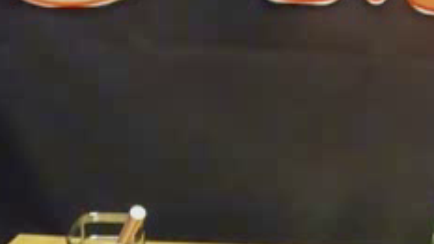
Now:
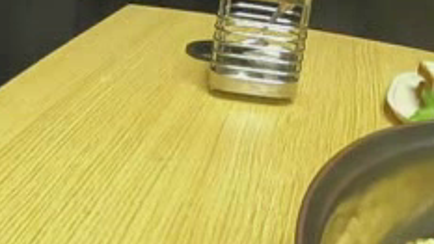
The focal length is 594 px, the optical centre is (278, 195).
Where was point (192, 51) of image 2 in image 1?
out of view
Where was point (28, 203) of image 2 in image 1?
out of view
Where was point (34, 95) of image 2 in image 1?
out of view
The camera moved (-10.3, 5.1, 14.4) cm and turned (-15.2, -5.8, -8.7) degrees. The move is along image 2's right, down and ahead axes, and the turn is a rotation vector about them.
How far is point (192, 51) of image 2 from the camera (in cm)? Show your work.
Match in image 1: out of view, so can't triangulate
Depth ≈ 54.6 cm
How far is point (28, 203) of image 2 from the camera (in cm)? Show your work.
Match in image 1: out of view, so can't triangulate
Depth ≈ 30.5 cm
